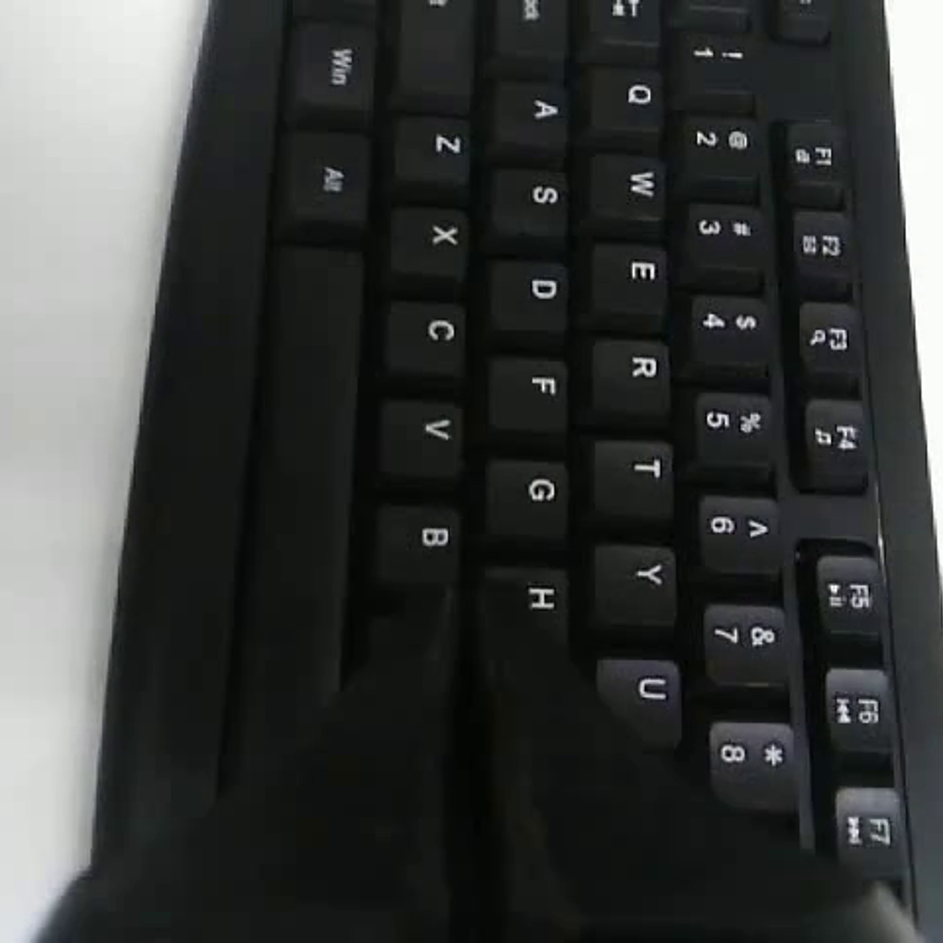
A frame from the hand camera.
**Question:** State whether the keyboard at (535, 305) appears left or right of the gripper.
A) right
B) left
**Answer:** A) right

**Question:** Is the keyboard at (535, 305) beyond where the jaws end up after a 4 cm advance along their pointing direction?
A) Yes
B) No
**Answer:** A) Yes

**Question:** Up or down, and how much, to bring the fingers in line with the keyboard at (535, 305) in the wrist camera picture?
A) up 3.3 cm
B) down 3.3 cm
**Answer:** A) up 3.3 cm

